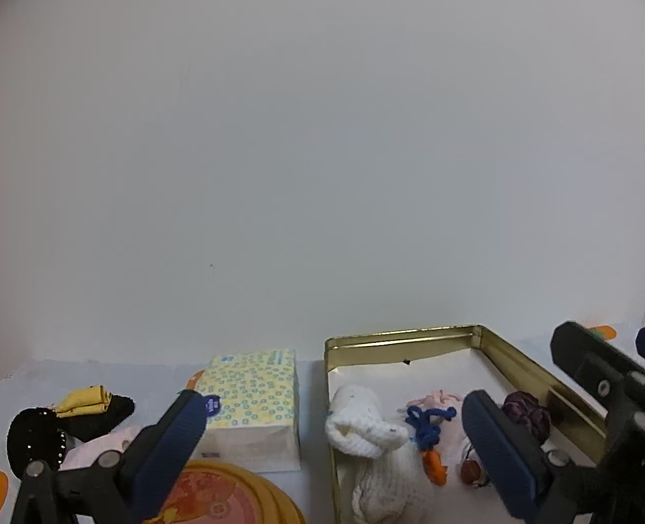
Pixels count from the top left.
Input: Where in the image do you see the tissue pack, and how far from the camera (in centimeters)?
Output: (254, 409), 21.9cm
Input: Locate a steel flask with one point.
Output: Steel flask not visible.
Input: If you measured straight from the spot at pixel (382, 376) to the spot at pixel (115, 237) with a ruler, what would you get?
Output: 40.7cm.
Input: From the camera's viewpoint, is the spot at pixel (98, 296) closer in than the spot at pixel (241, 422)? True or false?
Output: False.
